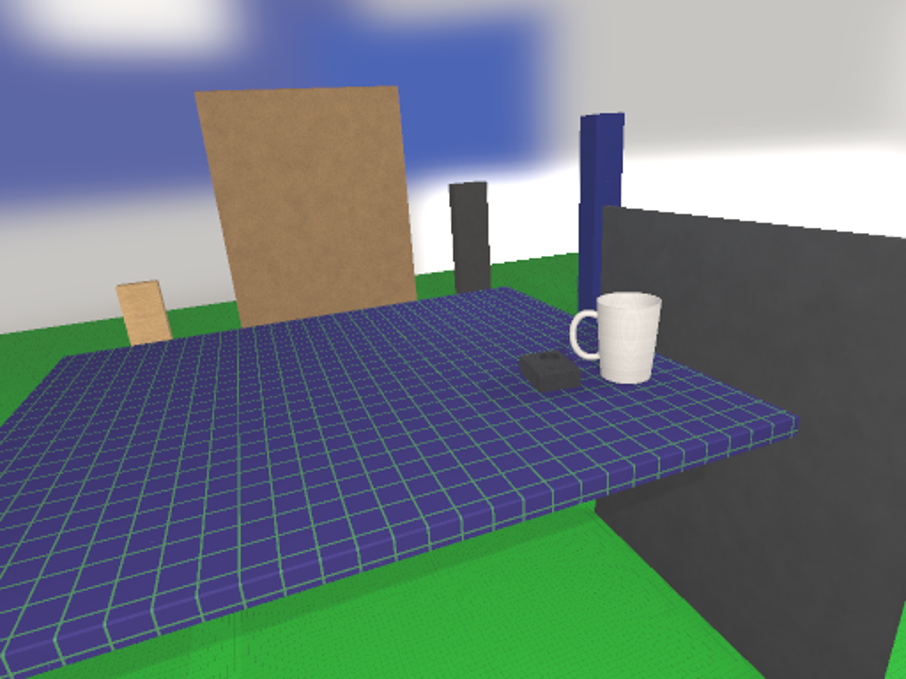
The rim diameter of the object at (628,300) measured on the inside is 0.09 m.
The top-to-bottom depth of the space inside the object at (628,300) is 0.11 m.
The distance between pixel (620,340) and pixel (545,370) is 0.12 m.
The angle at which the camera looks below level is 19 deg.
